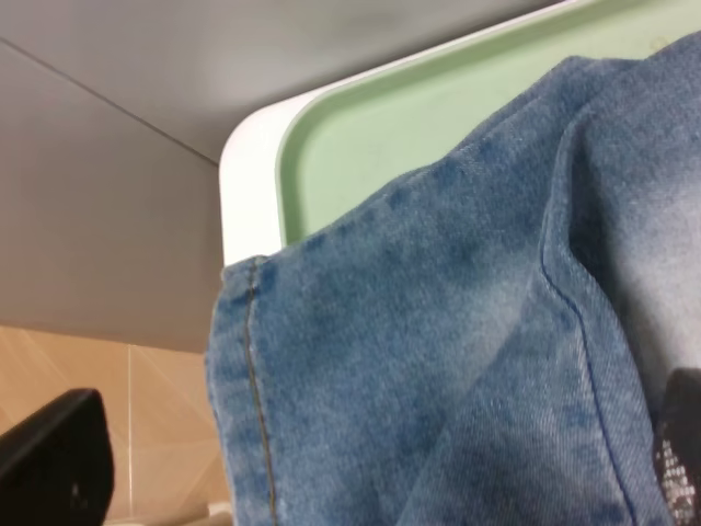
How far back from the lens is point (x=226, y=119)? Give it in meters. about 0.347 m
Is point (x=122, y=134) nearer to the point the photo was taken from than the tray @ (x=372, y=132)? nope
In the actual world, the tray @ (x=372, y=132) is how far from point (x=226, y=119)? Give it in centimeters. about 8.8 cm
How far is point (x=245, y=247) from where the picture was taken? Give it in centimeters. about 30.5 cm
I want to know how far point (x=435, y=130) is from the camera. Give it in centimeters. about 28.9 cm
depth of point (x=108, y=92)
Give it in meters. about 0.316 m
